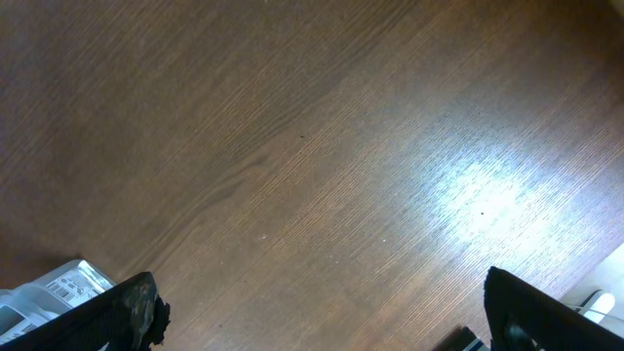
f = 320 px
Prompt: What's the distance to the white barcoded packet seen at column 63, row 283 from the camera position? Reply in plain English.
Response: The depth is 296 mm.

Prompt: What is the distance between the camera and pixel column 446, row 120? Reply in plain English.
Response: That's 344 mm.

Prompt: At what distance from the camera does pixel column 564, row 67 appear? Reply in plain English.
Response: I'd say 342 mm.

Prompt: At what distance from the camera does pixel column 581, row 143 appear? Reply in plain English.
Response: The camera is 357 mm from pixel column 581, row 143.

Prompt: How far away from the viewer does pixel column 459, row 253 sit? Reply in plain English.
Response: It's about 370 mm away.

Prompt: In three-dimensional space, how far apart are the white barcoded packet seen at column 63, row 283 and pixel column 581, row 143? Reply in plain English.
Response: Around 562 mm, point to point.

Prompt: distance camera pixel column 564, row 323
Reply in plain English.
Response: About 63 mm.

